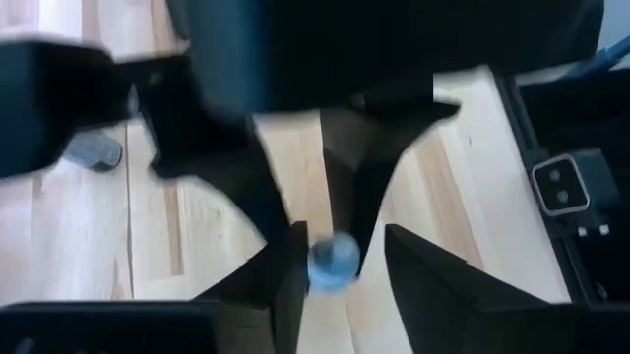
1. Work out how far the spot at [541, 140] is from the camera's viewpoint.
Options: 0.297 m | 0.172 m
0.297 m
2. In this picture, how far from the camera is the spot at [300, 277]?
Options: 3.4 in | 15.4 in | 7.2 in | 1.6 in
3.4 in
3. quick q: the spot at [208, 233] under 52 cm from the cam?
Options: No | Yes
Yes
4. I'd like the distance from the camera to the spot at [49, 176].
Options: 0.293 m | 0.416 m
0.293 m
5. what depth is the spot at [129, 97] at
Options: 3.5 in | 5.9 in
3.5 in
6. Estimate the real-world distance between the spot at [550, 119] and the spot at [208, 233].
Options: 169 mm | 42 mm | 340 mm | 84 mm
340 mm
